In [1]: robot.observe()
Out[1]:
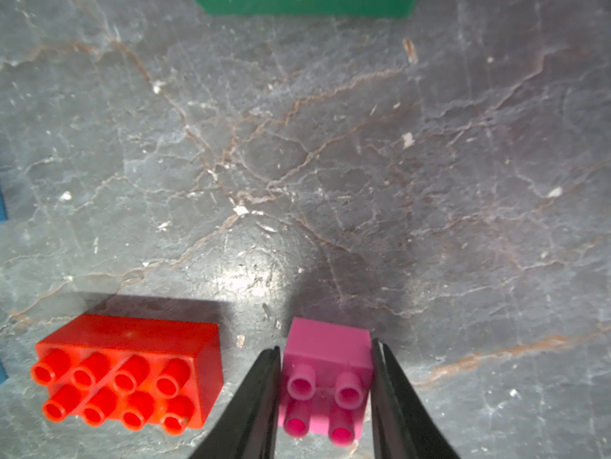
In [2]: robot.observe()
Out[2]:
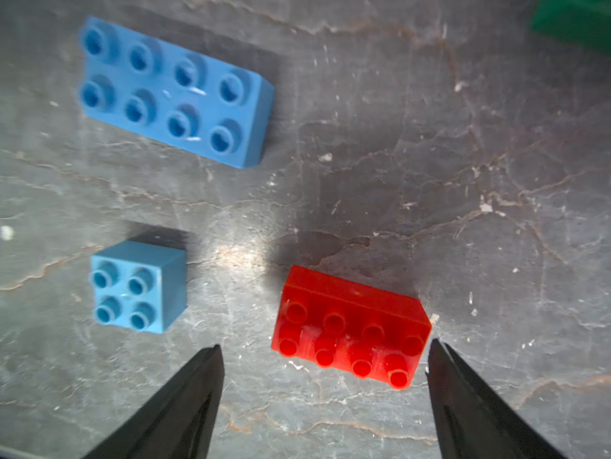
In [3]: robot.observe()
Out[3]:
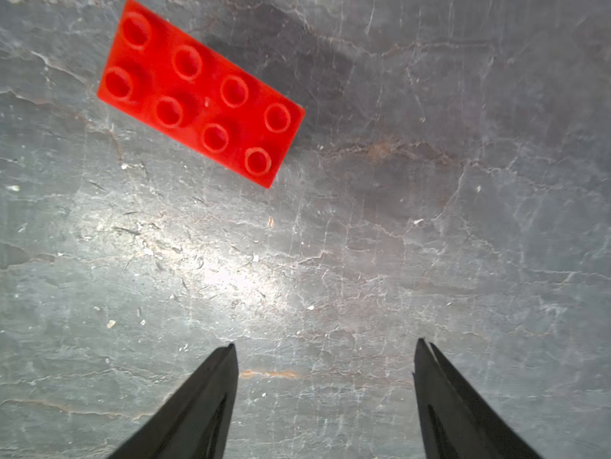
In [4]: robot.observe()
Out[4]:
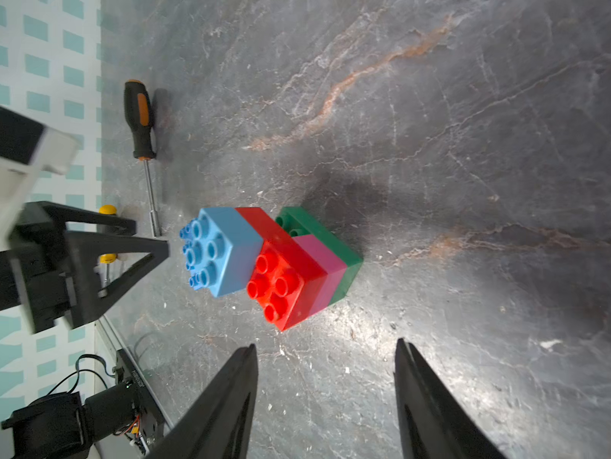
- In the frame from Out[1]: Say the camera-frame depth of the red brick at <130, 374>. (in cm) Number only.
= 9.2
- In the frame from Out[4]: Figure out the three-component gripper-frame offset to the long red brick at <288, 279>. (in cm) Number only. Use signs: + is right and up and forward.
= -2.1, 1.1, 3.6
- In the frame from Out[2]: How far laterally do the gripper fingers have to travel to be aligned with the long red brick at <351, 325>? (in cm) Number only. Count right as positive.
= 0.7
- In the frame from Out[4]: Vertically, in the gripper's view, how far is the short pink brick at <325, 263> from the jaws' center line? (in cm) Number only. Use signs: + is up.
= 0.6
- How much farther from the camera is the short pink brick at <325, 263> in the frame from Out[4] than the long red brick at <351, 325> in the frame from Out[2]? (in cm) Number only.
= 3.4
